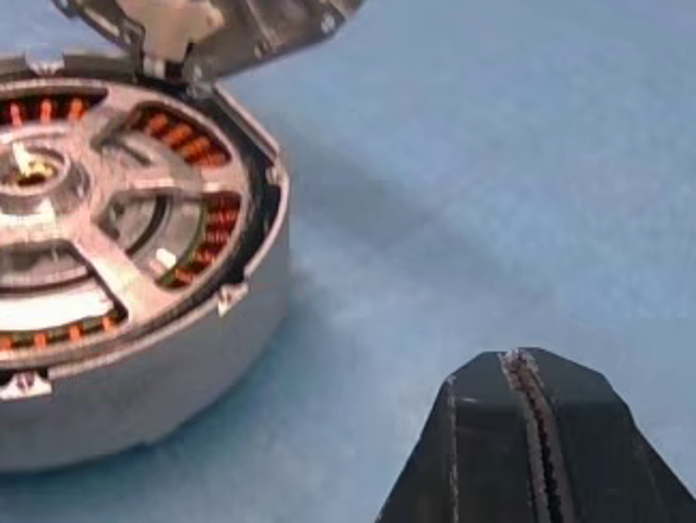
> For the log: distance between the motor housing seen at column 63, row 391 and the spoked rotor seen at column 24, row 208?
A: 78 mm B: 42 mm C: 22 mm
B
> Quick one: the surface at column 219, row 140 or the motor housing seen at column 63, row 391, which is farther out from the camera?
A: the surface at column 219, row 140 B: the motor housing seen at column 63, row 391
A
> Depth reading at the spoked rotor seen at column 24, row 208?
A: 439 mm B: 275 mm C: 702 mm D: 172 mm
D
